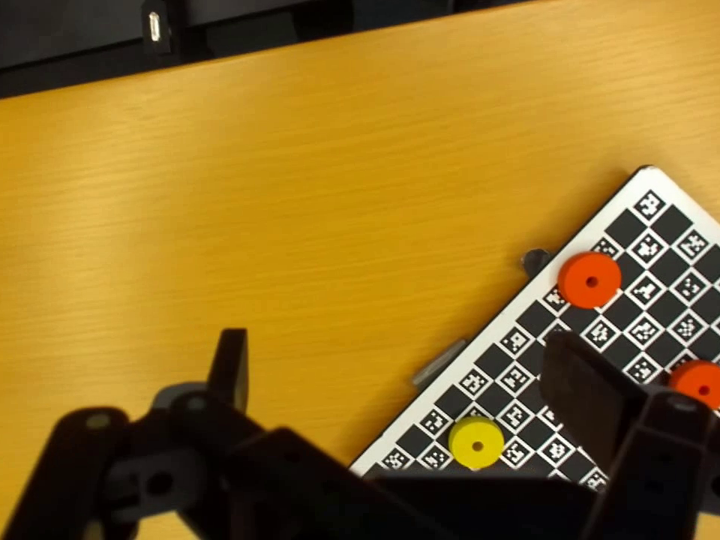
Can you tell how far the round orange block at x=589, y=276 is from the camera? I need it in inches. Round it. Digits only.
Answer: 14
